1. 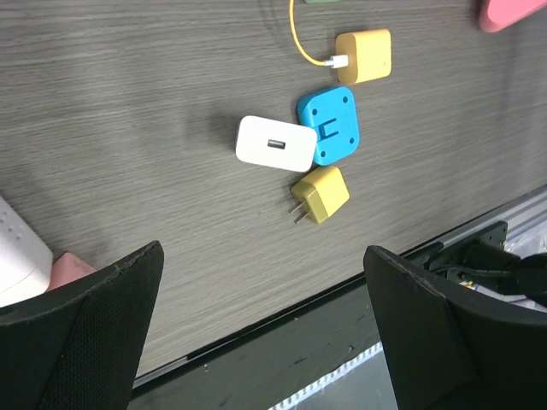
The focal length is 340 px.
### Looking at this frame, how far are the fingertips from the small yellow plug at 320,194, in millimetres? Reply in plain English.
Something like 168 mm.

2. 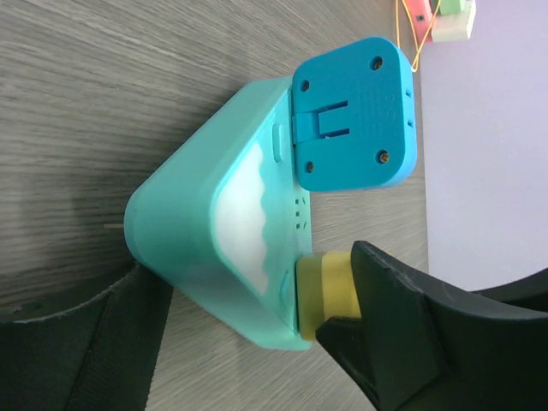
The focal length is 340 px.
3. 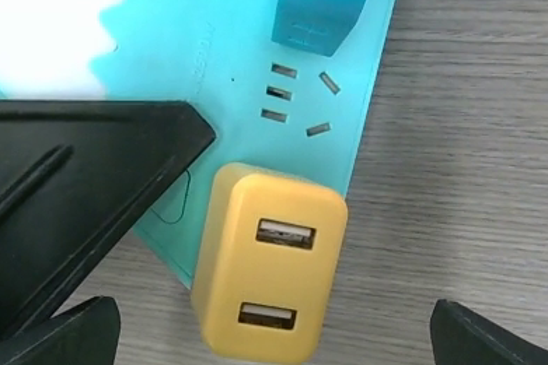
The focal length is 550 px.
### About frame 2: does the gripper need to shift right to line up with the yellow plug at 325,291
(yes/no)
yes

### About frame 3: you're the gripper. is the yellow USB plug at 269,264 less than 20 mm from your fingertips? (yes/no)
no

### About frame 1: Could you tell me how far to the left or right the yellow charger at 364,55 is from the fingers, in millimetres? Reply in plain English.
83 mm to the right, approximately.

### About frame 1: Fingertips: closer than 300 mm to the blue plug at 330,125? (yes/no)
yes

